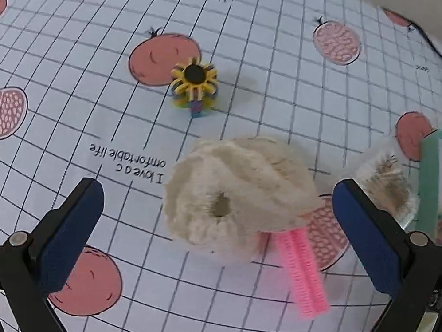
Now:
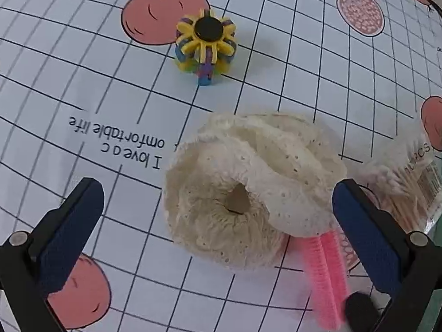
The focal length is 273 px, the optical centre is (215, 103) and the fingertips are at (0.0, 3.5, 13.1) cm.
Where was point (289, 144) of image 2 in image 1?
[255, 162]
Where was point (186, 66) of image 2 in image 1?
[181, 103]
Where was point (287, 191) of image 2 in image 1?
[257, 198]
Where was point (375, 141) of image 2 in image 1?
[347, 156]
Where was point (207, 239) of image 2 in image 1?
[199, 238]
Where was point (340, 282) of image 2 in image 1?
[314, 278]
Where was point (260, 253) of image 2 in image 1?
[240, 250]
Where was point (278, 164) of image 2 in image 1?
[247, 177]
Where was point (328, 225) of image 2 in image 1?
[296, 227]
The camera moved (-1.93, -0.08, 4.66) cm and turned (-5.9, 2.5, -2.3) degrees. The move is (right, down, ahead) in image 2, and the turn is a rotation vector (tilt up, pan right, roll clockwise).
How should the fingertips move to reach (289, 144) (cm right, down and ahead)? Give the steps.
Same point in image 1: (255, 162)
Lens distortion: small
Without the rotation = (255, 162) rotated by (5.9, -2.5, 2.3) degrees = (241, 134)
Parallax in x = 241 - 289 = -48 px
Pixels from centre = 241 - 215 = 26 px
Depth = (focal length * move right - pixels from centre * move ahead) / parallax = (273 * (-1.93) - 26 * 4.66) / (-48) = (-526.89 - 121.16) / (-48) = -648.05 / (-48) = 13.5 cm
Right of the camera ≈ 3.8 cm
Down from the camera ≈ 2.1 cm
Offset = (right, down, depth) - fingertips = (3.8, 2.1, 13.5) - (0.0, 3.5, 13.1) = (3.8, -1.4, 0.4) cm
Is that point where the fingertips would close? maybe
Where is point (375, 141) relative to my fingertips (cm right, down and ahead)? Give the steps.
Same point in image 1: (347, 156)
Lens distortion: too large to triangulate
Estimated depth ≈ 19.6 cm
Right of the camera ≈ 13.1 cm
Down from the camera ≈ 3.1 cm
Offset = (right, down, depth) - fingertips = (13.1, 3.1, 19.6) - (0.0, 3.5, 13.1) = (13.1, -0.4, 6.5) cm
Is that point where the fingertips would close? no
